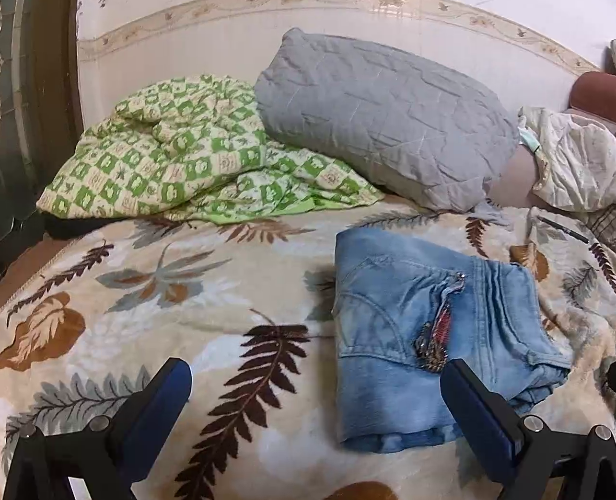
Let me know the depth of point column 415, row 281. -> 23.2 cm.
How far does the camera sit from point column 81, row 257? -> 39.1 cm.
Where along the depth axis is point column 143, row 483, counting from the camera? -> 13.5 cm.
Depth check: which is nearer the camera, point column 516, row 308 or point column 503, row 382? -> Point column 503, row 382.
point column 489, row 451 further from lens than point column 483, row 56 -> No.
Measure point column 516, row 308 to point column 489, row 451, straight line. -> 22.1 cm.
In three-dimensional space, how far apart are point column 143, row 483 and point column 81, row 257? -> 40.0 cm.
